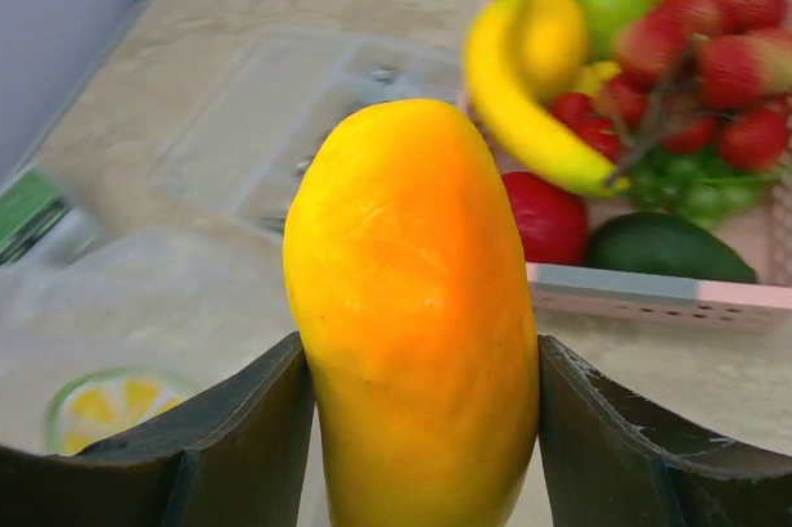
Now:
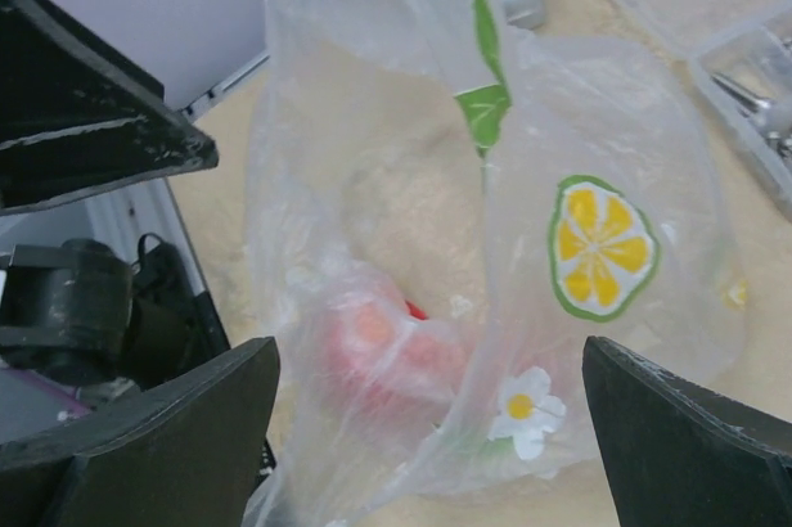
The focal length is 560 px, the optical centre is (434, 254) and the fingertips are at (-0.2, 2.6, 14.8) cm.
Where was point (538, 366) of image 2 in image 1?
out of view
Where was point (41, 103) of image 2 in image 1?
out of view
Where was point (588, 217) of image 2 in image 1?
[103, 411]
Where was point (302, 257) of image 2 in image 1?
out of view
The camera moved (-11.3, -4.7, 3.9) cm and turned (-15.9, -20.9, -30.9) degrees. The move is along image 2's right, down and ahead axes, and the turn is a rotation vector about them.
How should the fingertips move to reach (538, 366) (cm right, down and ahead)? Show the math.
Match in image 1: out of view, so can't triangulate
Estimated depth: about 24.2 cm
Right of the camera = (x - centre x) * depth / focal length = (538 - 434) * 24.2 / 560 = 4.5 cm
Down from the camera = (y - centre y) * depth / focal length = (366 - 254) * 24.2 / 560 = 4.8 cm
Offset = (right, down, depth) - fingertips = (4.5, 4.8, 24.2) - (-0.2, 2.6, 14.8) = (4.7, 2.2, 9.4) cm
Would the fingertips close on that exact spot? no
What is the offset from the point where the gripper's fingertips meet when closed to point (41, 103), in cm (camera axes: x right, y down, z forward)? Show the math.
Match in image 1: out of view, so can't triangulate
Estimated depth: about 17.8 cm
Right of the camera: about -12.7 cm
Down from the camera: about -4.9 cm
Offset = (right, down, depth) - fingertips = (-12.7, -4.9, 17.8) - (-0.2, 2.6, 14.8) = (-12.5, -7.5, 3.0) cm
Would the fingertips close on that exact spot? no
